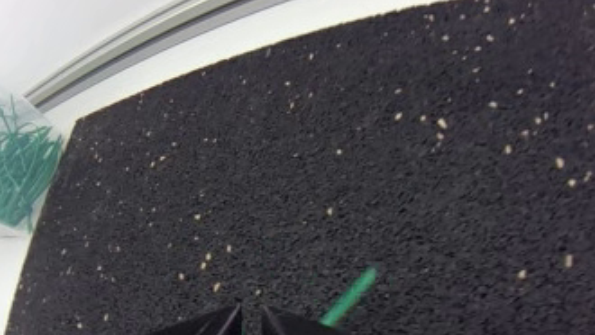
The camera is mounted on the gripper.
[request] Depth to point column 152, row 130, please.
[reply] 36.3 cm
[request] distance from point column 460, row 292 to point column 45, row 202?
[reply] 44.0 cm
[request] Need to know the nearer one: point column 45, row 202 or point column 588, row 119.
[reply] Point column 588, row 119
